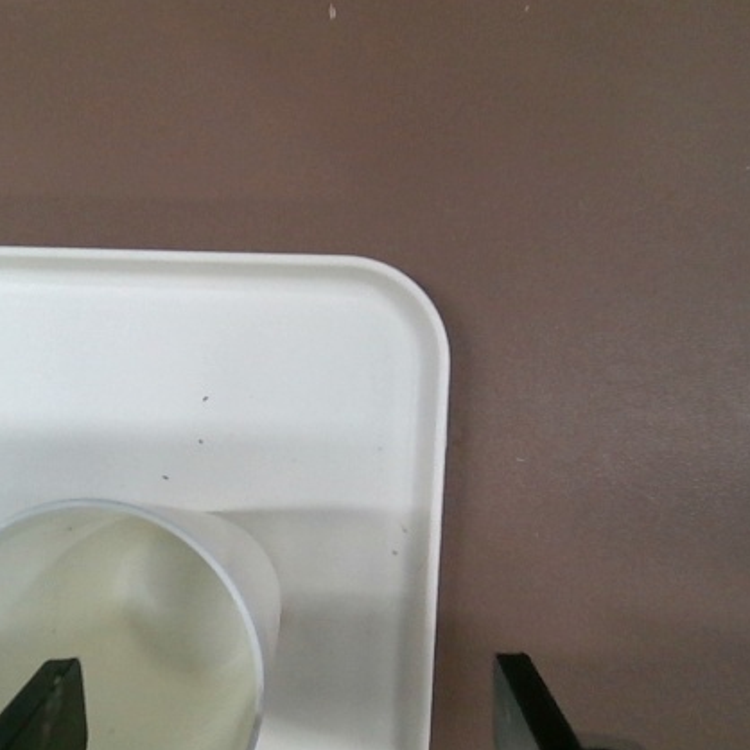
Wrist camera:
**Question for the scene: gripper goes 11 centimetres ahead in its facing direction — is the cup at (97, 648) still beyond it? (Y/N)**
N

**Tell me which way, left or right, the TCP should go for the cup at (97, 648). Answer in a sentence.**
Relative to the end effector, the cup at (97, 648) falls on the left.

